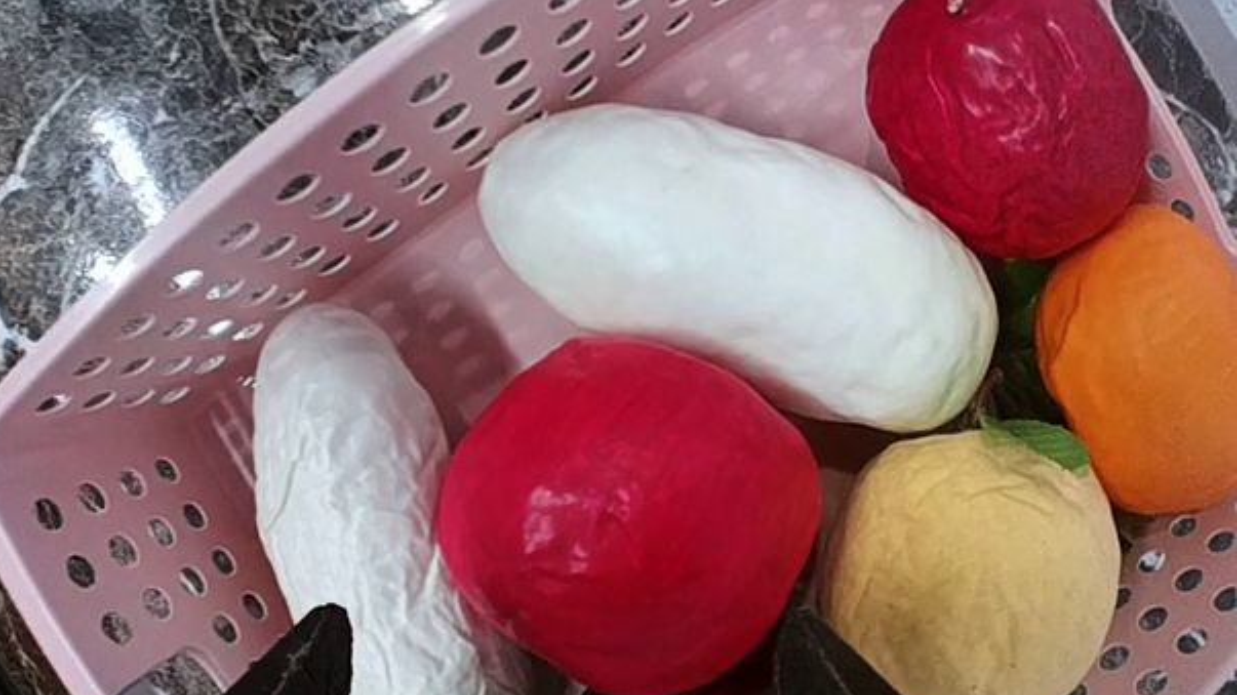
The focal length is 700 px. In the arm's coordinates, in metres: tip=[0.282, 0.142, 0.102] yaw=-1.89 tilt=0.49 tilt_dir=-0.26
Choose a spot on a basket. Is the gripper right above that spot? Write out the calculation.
Basket: at (126, 402)
Where the gripper would land: (568, 607)
Error right in the picture ≈ -0.111 m
Error up in the picture ≈ 0.027 m
Picture right, in the arm's axes = (cos(yaw), sin(yaw)) = (cos(-1.89), sin(-1.89)) = (-0.314, -0.949)
Picture up, in the arm's axes = (-sin(yaw), cos(yaw)) = (0.949, -0.314)
Move = error right * picture right + error up * picture up = -0.111 * (-0.314, -0.949) + 0.027 * (0.949, -0.314) = (0.060, 0.097) m
Target = tip + move = (0.282, 0.142) + (0.060, 0.097) = (0.342, 0.239) m
Distance to move = sqrt(0.060^2 + 0.097^2) = 0.114 m
Lined up (within 0.02 m)? 0.114 >= 0.02, so no
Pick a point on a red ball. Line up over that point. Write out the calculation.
Red ball: at (632, 501)
Where the gripper would land: (568, 607)
Error right in the picture ≈ 0.011 m
Error up in the picture ≈ 0.018 m
Picture right, in the arm's axes = (cos(yaw), sin(yaw)) = (cos(-1.89), sin(-1.89)) = (-0.314, -0.949)
Picture up, in the arm's axes = (-sin(yaw), cos(yaw)) = (0.949, -0.314)
Move = error right * picture right + error up * picture up = 0.011 * (-0.314, -0.949) + 0.018 * (0.949, -0.314) = (0.014, -0.016) m
Target = tip + move = (0.282, 0.142) + (0.014, -0.016) = (0.296, 0.126) m
Distance to move = sqrt(0.014^2 + (-0.016)^2) = 0.021 m
Lined up to begin with (within 0.02 m)? 0.021 >= 0.02, so no
